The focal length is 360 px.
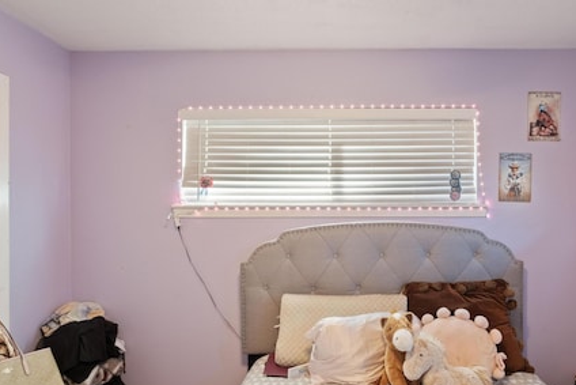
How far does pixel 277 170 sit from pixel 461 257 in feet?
4.10

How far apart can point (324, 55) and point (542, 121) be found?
1.41 meters

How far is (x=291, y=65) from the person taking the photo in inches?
92.8

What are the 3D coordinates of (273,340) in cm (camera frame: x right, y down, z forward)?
(-8, 90, 218)

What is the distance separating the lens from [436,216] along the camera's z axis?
213cm

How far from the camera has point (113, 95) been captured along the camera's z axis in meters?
2.54

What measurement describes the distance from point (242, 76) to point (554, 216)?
2.12 meters

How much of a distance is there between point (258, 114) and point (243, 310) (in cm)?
121

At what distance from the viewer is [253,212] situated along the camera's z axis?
7.60ft

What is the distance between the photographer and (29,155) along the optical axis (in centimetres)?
229

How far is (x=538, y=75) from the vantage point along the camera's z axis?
210 centimetres

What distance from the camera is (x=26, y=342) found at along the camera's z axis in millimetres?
2163

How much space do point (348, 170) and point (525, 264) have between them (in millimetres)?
1240

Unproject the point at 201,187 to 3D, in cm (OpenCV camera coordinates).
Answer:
(-51, -2, 238)

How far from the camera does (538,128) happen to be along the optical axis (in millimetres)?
2068

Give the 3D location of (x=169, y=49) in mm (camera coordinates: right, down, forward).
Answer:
(-704, -867, 2489)

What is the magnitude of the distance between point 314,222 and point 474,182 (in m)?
1.03

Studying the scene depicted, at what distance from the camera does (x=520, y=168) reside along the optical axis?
207cm

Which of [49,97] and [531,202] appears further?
[49,97]

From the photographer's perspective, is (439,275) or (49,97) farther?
(49,97)
